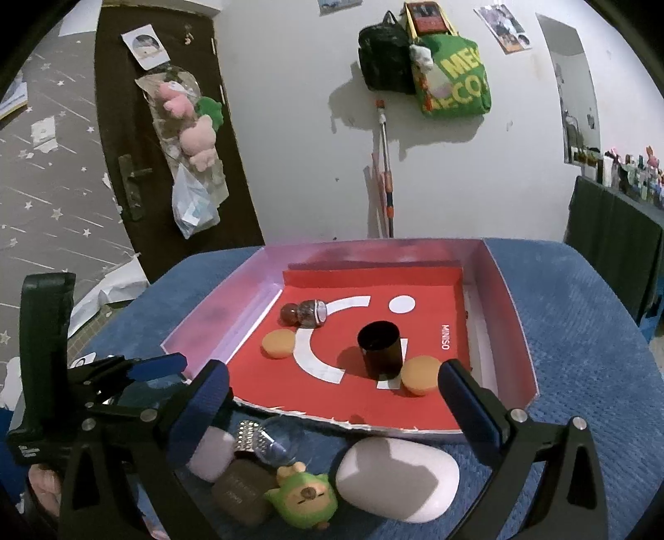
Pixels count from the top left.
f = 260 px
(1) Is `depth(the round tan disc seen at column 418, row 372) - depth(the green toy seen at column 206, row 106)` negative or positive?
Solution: negative
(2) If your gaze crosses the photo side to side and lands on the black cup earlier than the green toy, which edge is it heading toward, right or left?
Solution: left
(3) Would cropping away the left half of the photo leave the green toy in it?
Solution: no
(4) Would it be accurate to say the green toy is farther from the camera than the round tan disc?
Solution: yes
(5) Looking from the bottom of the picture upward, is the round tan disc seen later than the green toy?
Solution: no
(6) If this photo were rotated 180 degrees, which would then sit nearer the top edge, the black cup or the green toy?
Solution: the black cup
